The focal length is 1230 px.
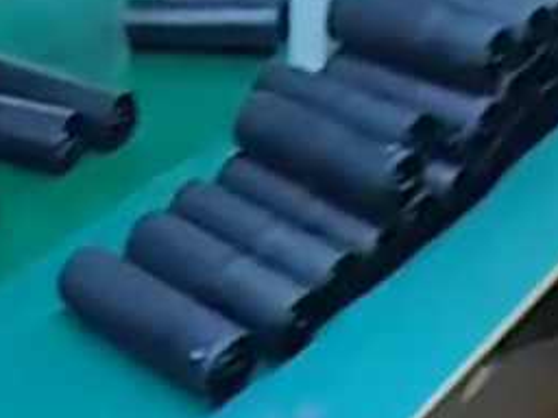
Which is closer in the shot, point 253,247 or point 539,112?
point 253,247

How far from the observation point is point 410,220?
42.44 inches

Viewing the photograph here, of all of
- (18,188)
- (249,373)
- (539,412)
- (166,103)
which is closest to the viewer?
(249,373)

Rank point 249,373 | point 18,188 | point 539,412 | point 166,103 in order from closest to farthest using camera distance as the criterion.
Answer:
1. point 249,373
2. point 18,188
3. point 166,103
4. point 539,412

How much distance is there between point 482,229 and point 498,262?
6.3 centimetres

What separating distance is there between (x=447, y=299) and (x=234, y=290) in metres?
0.184

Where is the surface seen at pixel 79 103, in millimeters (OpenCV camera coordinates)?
(-186, -99, 1153)

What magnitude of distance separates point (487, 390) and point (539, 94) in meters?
0.539

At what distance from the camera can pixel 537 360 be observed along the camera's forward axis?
5.160 feet

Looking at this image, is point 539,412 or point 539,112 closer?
point 539,112

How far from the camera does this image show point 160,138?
132.5 centimetres

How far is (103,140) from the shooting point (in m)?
1.183

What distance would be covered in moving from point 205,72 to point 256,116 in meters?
0.298

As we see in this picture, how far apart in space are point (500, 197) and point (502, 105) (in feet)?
0.287

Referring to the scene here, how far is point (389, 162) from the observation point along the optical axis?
0.975 metres

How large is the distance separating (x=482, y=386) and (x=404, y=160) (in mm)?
731

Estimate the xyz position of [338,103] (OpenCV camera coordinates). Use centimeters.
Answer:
(5.2, -9.1, 108.2)

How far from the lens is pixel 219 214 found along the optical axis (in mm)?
1017

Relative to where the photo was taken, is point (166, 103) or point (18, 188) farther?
point (166, 103)

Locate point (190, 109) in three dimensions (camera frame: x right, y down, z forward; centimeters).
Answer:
(-9.4, -10.5, 132.1)

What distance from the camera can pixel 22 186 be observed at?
1.198 metres

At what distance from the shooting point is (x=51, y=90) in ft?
3.820

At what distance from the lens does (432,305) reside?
39.05 inches
